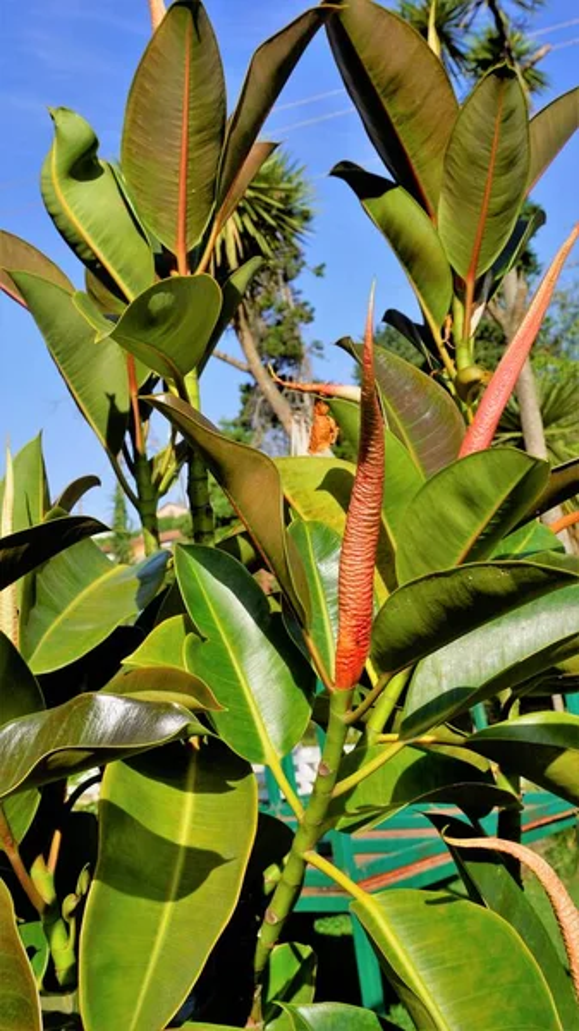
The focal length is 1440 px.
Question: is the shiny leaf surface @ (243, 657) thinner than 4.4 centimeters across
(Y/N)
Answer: N

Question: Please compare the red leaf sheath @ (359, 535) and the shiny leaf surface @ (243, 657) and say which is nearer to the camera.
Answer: The red leaf sheath

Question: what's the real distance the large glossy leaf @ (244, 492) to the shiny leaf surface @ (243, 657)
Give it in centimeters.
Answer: About 14.4 centimeters

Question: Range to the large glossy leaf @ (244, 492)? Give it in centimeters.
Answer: About 83.4 centimeters

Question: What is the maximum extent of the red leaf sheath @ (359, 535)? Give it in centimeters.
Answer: About 20.5 centimeters

